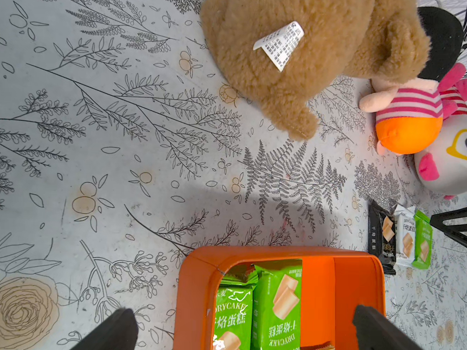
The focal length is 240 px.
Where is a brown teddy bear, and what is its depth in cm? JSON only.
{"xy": [263, 92], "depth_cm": 18.8}
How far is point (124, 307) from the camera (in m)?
0.16
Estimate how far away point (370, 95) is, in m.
0.33
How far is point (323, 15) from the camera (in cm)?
14.8
